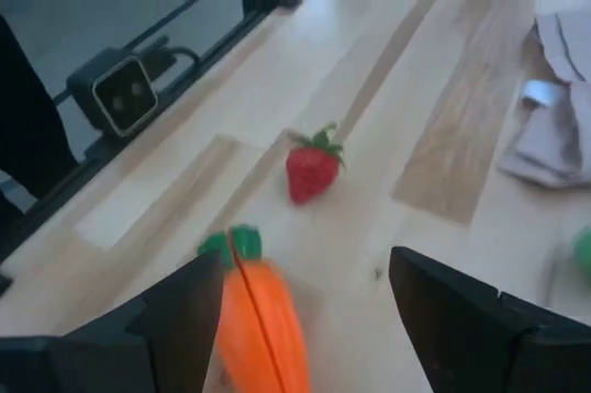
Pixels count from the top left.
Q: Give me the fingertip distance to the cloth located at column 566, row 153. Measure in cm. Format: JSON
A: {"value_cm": 19.1}
